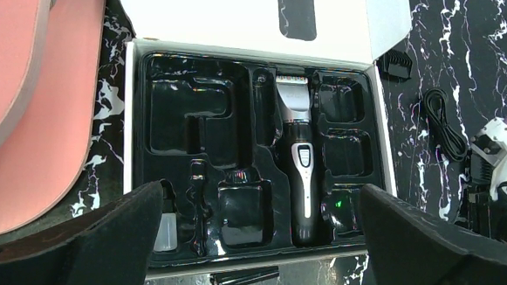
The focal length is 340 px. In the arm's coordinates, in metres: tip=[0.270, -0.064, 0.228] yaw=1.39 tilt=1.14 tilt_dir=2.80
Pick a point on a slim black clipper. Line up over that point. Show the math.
Slim black clipper: pixel (299, 170)
Where the gripper would land: (198, 211)
Offset right in the image ~ 0.099 m
Offset up in the image ~ 0.043 m
Image right, in the arm's axes = (cos(yaw), sin(yaw)) = (cos(1.39), sin(1.39)) = (0.180, 0.984)
Image up, in the arm's axes = (-sin(yaw), cos(yaw)) = (-0.984, 0.180)
Move = offset right * image right + offset up * image up = 0.099 * (0.180, 0.984) + 0.043 * (-0.984, 0.180) = (-0.024, 0.105) m
New position = tip + move = (0.270, -0.064) + (-0.024, 0.105) = (0.246, 0.041) m
Length of the move = sqrt((-0.024)**2 + 0.105**2) = 0.108 m
Already lined up (within 0.02 m)? 0.108 >= 0.02, so no
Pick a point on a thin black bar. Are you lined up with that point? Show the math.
Thin black bar: pixel (245, 277)
Where the gripper would land: (198, 211)
Offset right in the image ~ 0.059 m
Offset up in the image ~ -0.062 m
Image right, in the arm's axes = (cos(yaw), sin(yaw)) = (cos(1.39), sin(1.39)) = (0.180, 0.984)
Image up, in the arm's axes = (-sin(yaw), cos(yaw)) = (-0.984, 0.180)
Move = offset right * image right + offset up * image up = 0.059 * (0.180, 0.984) + (-0.062) * (-0.984, 0.180) = (0.072, 0.047) m
New position = tip + move = (0.270, -0.064) + (0.072, 0.047) = (0.342, -0.017) m
Length of the move = sqrt(0.072**2 + 0.047**2) = 0.086 m
Lined up (within 0.02 m)? 0.086 >= 0.02, so no
